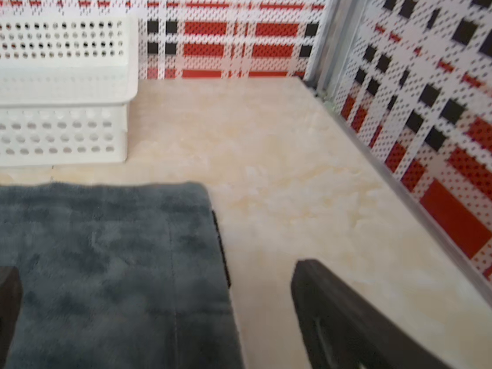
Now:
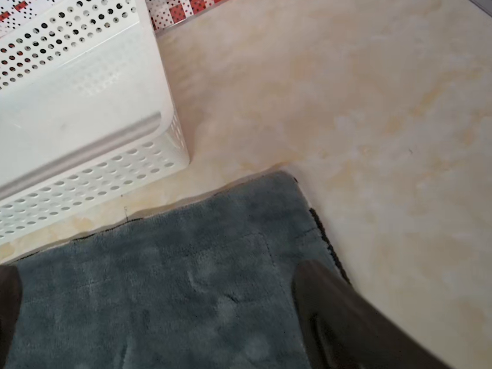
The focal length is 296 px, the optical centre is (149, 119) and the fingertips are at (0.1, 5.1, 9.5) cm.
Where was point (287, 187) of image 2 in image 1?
[199, 191]
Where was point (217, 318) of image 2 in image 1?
[106, 273]
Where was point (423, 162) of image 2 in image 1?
[298, 209]
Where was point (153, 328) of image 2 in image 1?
[38, 270]
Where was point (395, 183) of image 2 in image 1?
[276, 216]
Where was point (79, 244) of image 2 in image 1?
out of view
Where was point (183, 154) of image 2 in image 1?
[124, 149]
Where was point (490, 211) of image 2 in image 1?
[333, 248]
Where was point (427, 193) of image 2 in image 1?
[296, 228]
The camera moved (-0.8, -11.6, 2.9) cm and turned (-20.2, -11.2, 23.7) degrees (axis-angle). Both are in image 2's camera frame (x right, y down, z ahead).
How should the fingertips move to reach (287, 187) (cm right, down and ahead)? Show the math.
In image 1: (199, 191)
Lens distortion: small
With the camera's turn undone = (199, 191) rotated by (20.2, 11.2, -23.7) degrees = (264, 49)
Shift in y = 49 - 187 = -138 px
Pixels from centre = 49 - 119 = -70 px
Depth = (focal length × move down - pixels from centre × move ahead) / shift = (296 × (-11.6) - (-70) × 2.9) / (-138) = (-3433.6 - (-203)) / (-138) = -3230.6 / (-138) = 23.4 cm
Right of the camera ≈ 10.9 cm
Down from the camera ≈ 5.0 cm
From the fingertips = (right, down, depth) - fingertips = (10.9, 5.0, 23.4) - (0.1, 5.1, 9.5) = (10.8, -0.1, 13.9) cm
Would closing now pinch that exact spot? no
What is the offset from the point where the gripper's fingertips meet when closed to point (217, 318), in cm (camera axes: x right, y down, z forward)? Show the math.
In image 1: (106, 273)
Lens distortion: small
With the camera's turn undone = (106, 273) rotated by (20.2, 11.2, -23.7) degrees = (203, 152)
Shift in y = 152 - 318 = -166 px
Pixels from centre = 152 - 119 = 33 px
Depth = (focal length × move down - pixels from centre × move ahead) / shift = (296 × (-11.6) - 33 × 2.9) / (-166) = (-3433.6 - 95.7) / (-166) = -3529.3 / (-166) = 21.3 cm
Right of the camera ≈ 4.9 cm
Down from the camera ≈ 13.4 cm
From the fingertips = (right, down, depth) - fingertips = (4.9, 13.4, 21.3) - (0.1, 5.1, 9.5) = (4.8, 8.3, 11.8) cm
Would closing now pinch that exact spot? no
